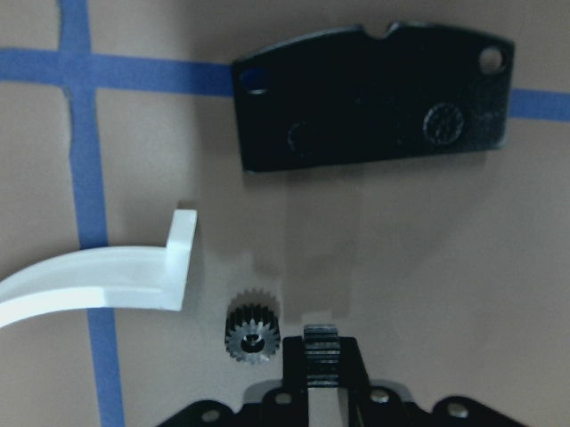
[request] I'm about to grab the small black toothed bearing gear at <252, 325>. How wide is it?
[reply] About 2.0cm
